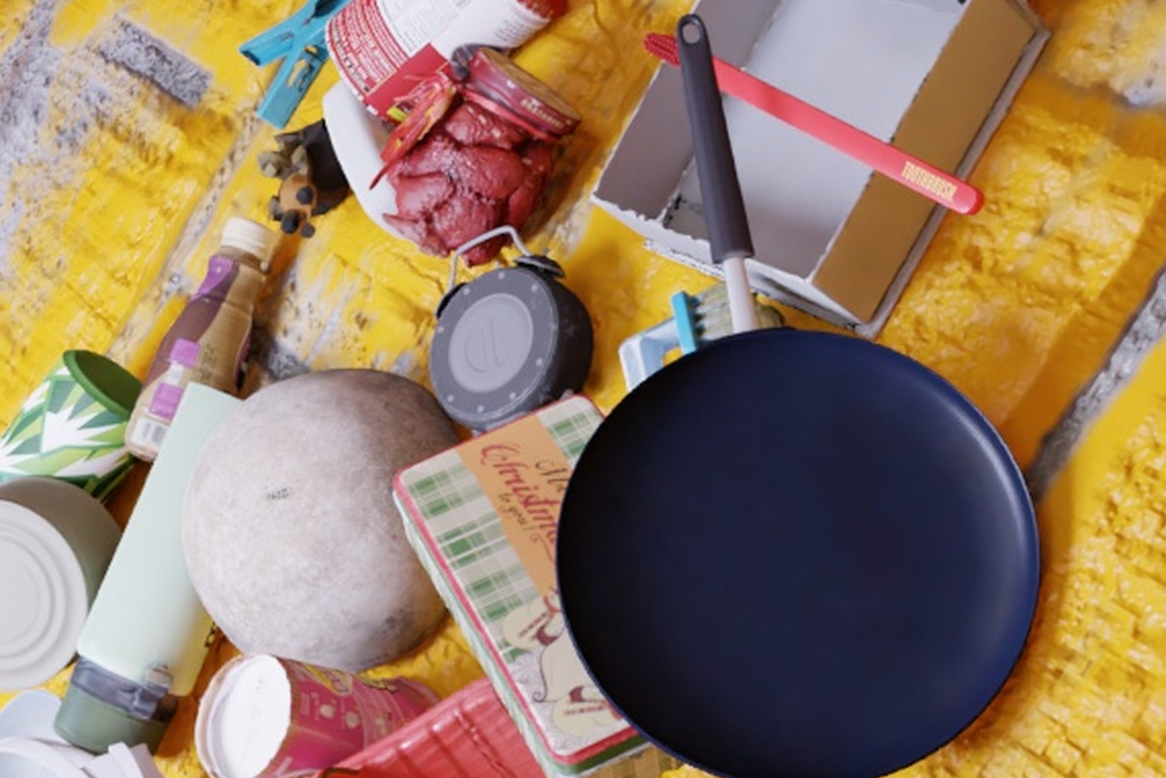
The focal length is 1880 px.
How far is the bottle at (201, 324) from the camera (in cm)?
120.2
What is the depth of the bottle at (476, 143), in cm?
105.1
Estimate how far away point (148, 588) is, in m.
1.093
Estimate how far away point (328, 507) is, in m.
0.984
